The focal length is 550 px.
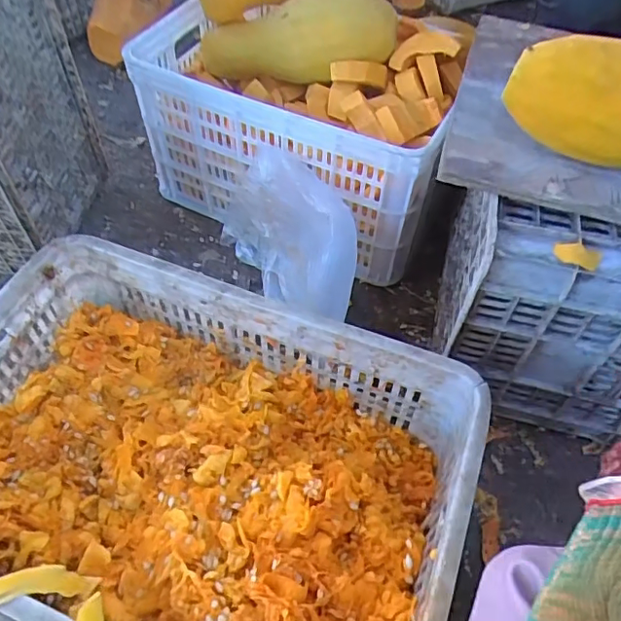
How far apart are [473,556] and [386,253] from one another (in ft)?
1.554

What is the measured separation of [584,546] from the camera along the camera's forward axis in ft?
0.823

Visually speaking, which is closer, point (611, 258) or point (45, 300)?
point (611, 258)

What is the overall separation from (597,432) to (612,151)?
0.401m

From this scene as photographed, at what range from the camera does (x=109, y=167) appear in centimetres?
108.3

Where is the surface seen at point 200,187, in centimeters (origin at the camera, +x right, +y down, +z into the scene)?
(-20.1, -22.6, 101.9)

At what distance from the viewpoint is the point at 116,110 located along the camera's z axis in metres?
1.247

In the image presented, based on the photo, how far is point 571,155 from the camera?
0.612m

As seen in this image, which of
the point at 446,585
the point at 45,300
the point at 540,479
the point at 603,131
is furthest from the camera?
the point at 540,479

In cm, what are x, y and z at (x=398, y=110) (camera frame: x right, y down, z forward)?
(13.2, -30.0, 83.2)

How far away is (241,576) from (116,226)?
2.427ft

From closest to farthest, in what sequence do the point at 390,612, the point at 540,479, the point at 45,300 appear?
the point at 390,612, the point at 45,300, the point at 540,479

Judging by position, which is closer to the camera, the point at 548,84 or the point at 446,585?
the point at 446,585

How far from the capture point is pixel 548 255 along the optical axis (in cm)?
58.0

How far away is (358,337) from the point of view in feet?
1.917

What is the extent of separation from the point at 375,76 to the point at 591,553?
0.835 metres

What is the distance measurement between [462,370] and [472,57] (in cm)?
50.3

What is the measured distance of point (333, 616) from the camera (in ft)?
1.571

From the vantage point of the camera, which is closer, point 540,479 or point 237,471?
point 237,471

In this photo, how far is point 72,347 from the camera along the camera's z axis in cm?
65.8

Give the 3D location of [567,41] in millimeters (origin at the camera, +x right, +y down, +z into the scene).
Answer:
(265, -277, 571)

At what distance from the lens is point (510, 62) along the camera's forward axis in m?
0.832

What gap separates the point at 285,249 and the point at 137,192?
1.190 feet
